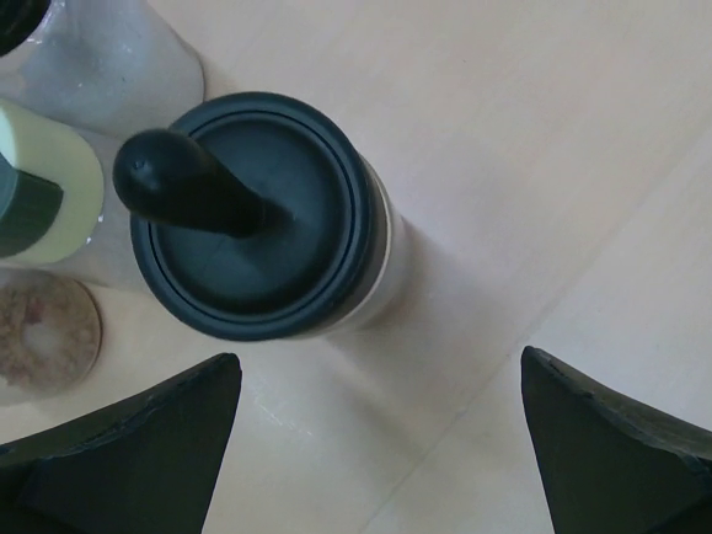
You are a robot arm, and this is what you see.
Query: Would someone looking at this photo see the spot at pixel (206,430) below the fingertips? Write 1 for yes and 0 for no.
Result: 1
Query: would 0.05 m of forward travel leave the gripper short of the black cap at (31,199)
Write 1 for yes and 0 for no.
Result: 0
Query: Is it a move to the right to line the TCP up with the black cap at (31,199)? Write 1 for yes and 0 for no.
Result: 0
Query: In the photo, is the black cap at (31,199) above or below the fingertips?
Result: above
